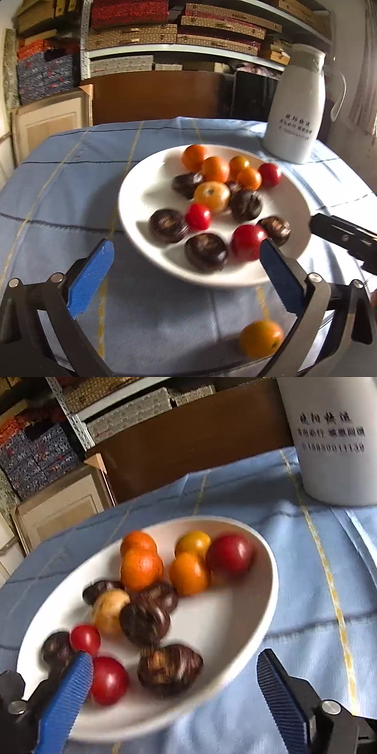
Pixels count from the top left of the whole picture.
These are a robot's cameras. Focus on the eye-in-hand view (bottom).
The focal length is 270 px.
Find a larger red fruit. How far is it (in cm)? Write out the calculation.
Position in the image: (230, 554)
Edges: (222, 576), (240, 533)
Span in pixels = √((240 - 222)² + (576 - 533)²) = 47 px
Actual span ≈ 3.8 cm
Depth = focal length · actual span / span in pixels = 270 · 3.8 / 47 = 21.8 cm
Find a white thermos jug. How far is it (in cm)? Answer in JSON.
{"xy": [336, 399], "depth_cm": 18.8}
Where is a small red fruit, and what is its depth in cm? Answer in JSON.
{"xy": [85, 638], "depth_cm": 22.2}
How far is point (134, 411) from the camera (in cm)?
98.4
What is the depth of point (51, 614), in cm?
29.2
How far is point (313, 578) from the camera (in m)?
0.210
